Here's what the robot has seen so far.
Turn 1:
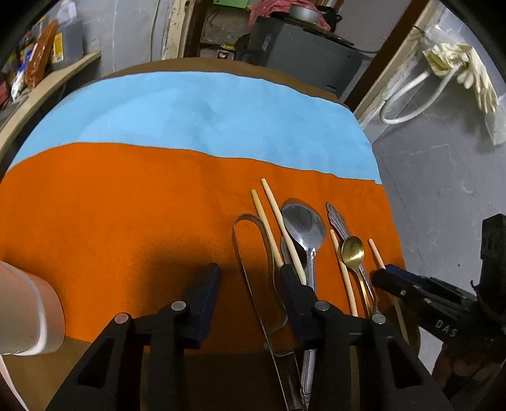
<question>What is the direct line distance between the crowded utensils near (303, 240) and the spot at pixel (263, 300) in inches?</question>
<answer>Roughly 2.1 in.</answer>
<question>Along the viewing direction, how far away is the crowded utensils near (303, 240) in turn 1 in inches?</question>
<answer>That's 5.5 in.</answer>
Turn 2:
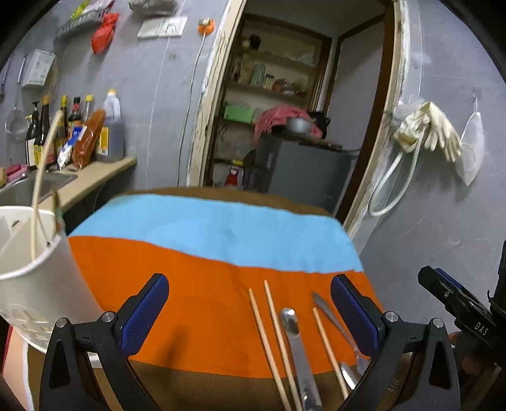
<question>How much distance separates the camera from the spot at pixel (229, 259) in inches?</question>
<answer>It's 10.5 in away.</answer>
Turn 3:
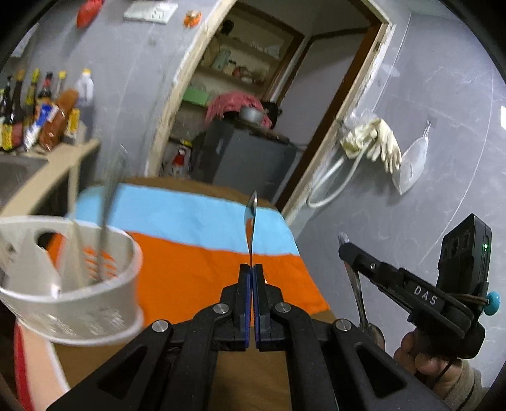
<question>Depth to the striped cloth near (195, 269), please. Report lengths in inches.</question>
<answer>I'd say 11.6 in.</answer>
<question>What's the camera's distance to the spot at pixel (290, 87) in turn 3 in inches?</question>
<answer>It's roughly 58.7 in from the lens.</answer>
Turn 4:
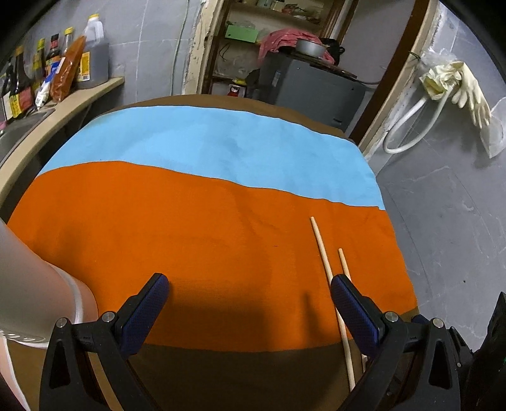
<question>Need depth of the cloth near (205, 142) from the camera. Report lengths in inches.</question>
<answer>Looks like 8.3 in.</answer>
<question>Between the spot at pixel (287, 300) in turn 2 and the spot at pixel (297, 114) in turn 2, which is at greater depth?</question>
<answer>The spot at pixel (297, 114) in turn 2 sits farther back.</answer>
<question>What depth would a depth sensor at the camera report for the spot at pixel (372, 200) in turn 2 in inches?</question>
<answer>Maybe 23.8 in.</answer>
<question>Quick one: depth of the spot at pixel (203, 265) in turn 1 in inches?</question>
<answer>It's 4.7 in away.</answer>
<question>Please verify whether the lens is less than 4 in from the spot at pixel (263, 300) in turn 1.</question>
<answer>No</answer>
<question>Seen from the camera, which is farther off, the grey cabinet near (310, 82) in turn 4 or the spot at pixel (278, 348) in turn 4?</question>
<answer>The grey cabinet near (310, 82) in turn 4 is the farther one.</answer>
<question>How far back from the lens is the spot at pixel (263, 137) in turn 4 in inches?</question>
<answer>9.8 in, roughly.</answer>
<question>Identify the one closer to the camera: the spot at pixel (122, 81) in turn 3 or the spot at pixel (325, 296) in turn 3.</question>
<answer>The spot at pixel (122, 81) in turn 3 is in front.</answer>
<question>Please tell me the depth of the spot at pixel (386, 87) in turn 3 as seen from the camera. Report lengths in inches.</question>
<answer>25.0 in from the camera.</answer>
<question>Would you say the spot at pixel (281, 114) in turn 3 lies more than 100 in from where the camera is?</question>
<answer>No</answer>
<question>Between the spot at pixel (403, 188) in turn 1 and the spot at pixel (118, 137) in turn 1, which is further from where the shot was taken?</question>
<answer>Probably the spot at pixel (403, 188) in turn 1.</answer>
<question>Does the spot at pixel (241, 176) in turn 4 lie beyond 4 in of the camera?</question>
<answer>Yes</answer>
